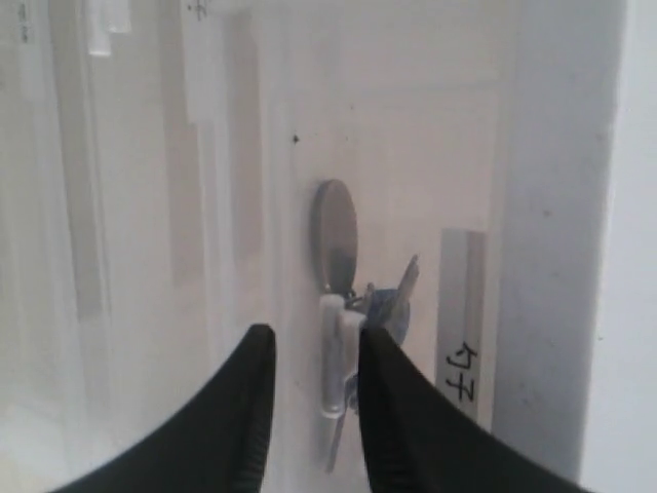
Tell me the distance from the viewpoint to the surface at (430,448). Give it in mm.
70 millimetres
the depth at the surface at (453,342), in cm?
12.1 centimetres
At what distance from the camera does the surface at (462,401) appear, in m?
0.122 metres
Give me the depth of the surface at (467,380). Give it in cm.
11.8 centimetres
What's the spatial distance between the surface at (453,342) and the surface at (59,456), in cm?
21.5 centimetres
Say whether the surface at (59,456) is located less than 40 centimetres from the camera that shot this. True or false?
true
